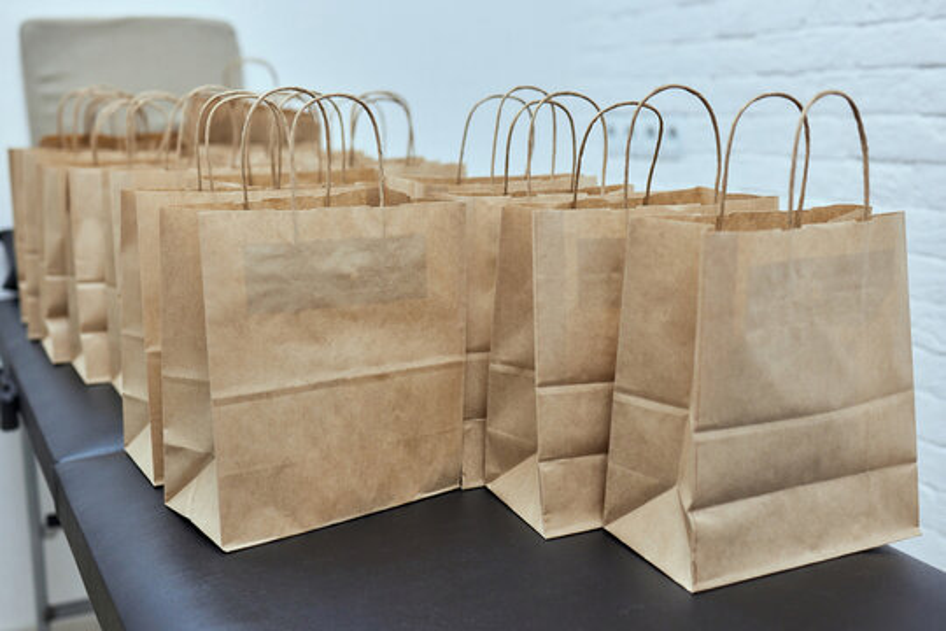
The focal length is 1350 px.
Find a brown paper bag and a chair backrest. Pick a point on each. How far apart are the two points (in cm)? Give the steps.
Brown paper bag: at (762, 391), depth ≈ 103.9 cm
Chair backrest: at (121, 58), depth ≈ 235.0 cm
Offset in the image plane ≈ 97.7 cm
Depth offset = 235.0 - 103.9 = 131.1 cm
Distance = √(offset in the image plane² + depth offset²) = √(97.7² + 131.1²) = 163.5 cm
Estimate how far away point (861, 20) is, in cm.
182.5
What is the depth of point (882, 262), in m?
1.06
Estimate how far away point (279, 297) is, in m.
1.08
